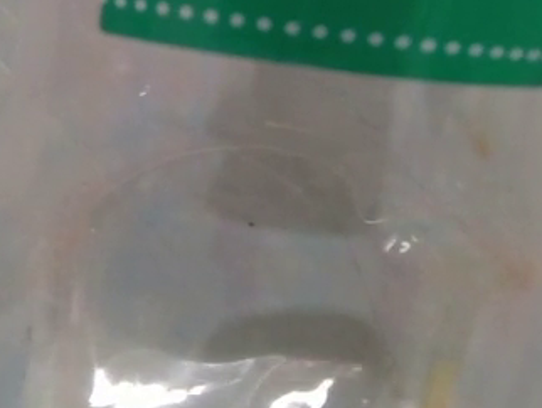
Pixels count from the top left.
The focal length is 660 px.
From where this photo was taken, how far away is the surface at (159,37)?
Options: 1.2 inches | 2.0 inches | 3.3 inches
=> 3.3 inches
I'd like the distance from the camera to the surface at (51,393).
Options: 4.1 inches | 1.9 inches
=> 4.1 inches
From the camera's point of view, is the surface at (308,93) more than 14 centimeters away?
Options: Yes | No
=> No
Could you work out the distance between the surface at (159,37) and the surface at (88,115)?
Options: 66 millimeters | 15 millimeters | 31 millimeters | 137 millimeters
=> 15 millimeters
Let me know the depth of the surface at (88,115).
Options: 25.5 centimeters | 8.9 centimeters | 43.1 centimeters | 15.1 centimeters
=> 8.9 centimeters
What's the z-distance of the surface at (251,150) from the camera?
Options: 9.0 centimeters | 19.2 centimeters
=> 9.0 centimeters
